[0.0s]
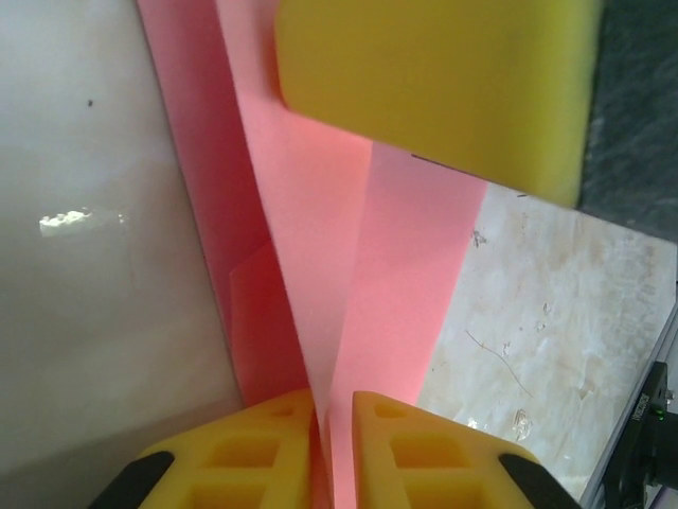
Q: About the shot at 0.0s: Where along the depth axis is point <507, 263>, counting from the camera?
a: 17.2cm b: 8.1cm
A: a
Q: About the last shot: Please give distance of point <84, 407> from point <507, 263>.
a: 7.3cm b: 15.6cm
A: b
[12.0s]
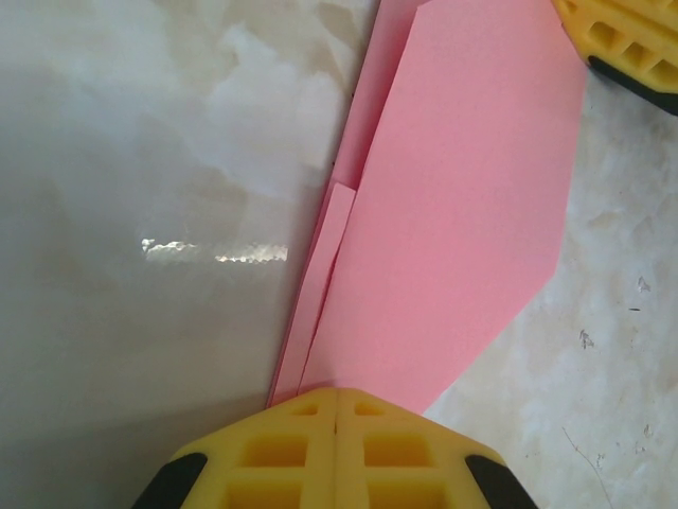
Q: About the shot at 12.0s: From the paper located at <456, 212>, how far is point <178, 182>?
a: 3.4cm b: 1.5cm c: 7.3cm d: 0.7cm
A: c
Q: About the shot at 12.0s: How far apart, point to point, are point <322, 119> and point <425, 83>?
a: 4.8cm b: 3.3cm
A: b
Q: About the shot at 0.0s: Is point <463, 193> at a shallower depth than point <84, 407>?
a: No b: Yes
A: a
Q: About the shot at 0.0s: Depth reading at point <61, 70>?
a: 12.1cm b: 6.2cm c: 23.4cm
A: b
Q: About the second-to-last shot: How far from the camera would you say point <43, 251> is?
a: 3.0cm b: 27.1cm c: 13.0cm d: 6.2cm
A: d
